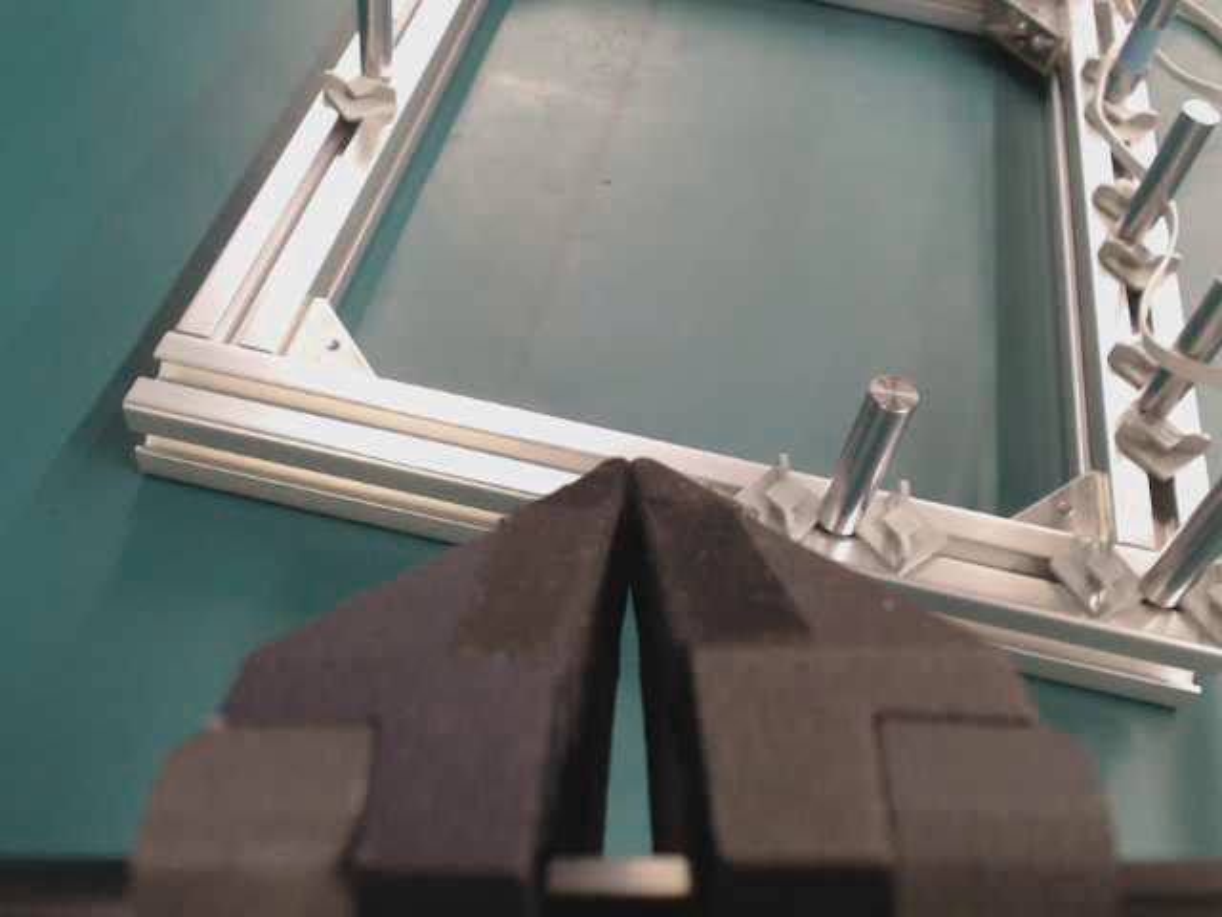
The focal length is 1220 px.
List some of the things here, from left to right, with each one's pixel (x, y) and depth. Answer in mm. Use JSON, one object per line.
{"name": "aluminum frame", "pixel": [258, 388], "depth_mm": 341}
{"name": "metal clip", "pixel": [361, 98], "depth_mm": 420}
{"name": "metal clip", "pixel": [779, 499], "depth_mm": 331}
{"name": "metal rod", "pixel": [890, 402], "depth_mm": 291}
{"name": "metal clip", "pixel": [892, 526], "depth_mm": 329}
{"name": "metal clip", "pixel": [1091, 570], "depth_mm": 325}
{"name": "metal clip", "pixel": [1131, 362], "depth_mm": 382}
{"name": "metal rod", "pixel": [1137, 54], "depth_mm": 463}
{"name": "metal clip", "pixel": [1158, 446], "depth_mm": 358}
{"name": "white cable", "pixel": [1173, 362], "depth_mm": 350}
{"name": "metal rod", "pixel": [1196, 121], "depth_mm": 387}
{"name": "metal rod", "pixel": [1198, 543], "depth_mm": 309}
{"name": "metal rod", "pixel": [1200, 339], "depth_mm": 343}
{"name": "metal clip", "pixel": [1201, 604], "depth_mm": 326}

